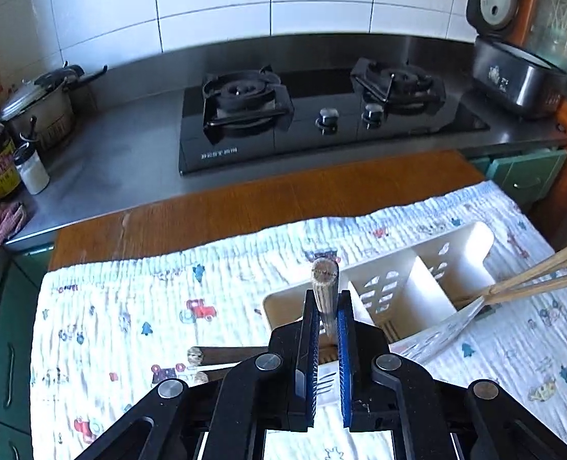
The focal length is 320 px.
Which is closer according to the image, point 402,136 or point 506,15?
point 402,136

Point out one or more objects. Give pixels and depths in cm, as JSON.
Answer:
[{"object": "cloth-covered counter", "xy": [121, 315], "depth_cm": 35.1}, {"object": "dark chopstick", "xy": [324, 284], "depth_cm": 10.3}, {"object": "white caddy", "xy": [428, 258], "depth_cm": 24.5}]

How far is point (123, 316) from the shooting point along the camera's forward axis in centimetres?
35.1

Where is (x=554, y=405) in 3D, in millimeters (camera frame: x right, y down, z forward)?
(298, 210, 217)

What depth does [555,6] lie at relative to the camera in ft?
1.821

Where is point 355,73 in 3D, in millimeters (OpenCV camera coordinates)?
(199, -457, 820)

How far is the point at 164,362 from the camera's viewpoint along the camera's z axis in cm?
31.2

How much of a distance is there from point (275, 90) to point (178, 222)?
1.295 ft

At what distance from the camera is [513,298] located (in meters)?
0.184

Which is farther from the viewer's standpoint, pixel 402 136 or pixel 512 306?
pixel 402 136

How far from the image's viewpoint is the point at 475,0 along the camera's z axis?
639mm

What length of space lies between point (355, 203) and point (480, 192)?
0.228m

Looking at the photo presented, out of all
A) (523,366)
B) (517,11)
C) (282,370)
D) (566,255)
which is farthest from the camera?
(517,11)

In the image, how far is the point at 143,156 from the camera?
610 millimetres

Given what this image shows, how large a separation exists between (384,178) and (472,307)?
351 mm

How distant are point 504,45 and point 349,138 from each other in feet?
2.193

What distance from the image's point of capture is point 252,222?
0.450 meters

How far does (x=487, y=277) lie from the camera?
234mm
